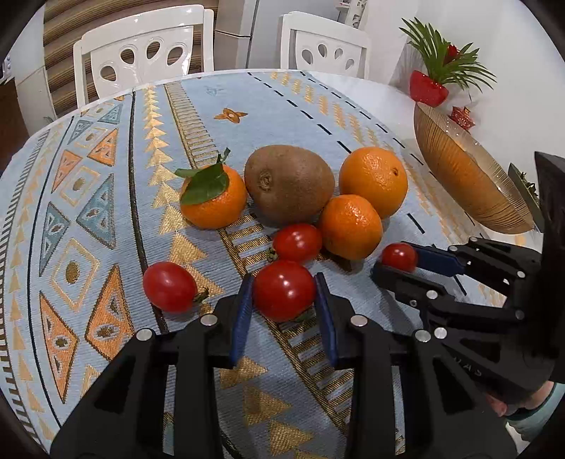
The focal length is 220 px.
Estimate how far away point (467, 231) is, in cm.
20.8
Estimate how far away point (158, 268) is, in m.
0.099
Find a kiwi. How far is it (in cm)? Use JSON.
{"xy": [290, 184], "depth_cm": 12.4}
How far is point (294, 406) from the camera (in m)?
0.091
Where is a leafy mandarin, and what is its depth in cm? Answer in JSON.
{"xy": [213, 193], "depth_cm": 12.3}
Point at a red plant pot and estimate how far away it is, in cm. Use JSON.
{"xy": [427, 93], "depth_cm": 51.8}
